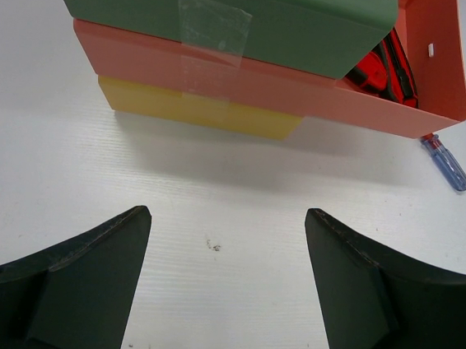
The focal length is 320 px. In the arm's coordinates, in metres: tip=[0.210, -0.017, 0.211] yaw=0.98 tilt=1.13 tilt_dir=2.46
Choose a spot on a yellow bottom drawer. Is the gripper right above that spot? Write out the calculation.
Yellow bottom drawer: pixel (130, 97)
Where the gripper would land: (196, 237)
Error right in the image ≈ -0.074 m
Error up in the image ≈ 0.131 m
Image right, in the arm's axes = (cos(yaw), sin(yaw)) = (cos(0.98), sin(0.98)) = (0.557, 0.830)
Image up, in the arm's axes = (-sin(yaw), cos(yaw)) = (-0.830, 0.557)
Move = error right × image right + error up × image up = -0.074 × (0.557, 0.830) + 0.131 × (-0.830, 0.557) = (-0.150, 0.012) m
Target = tip + move = (0.210, -0.017) + (-0.150, 0.012) = (0.060, -0.005) m
Distance to move = √((-0.150)² + 0.012²) = 0.150 m
Lined up (within 0.02 m)? 0.150 ≥ 0.02, so no
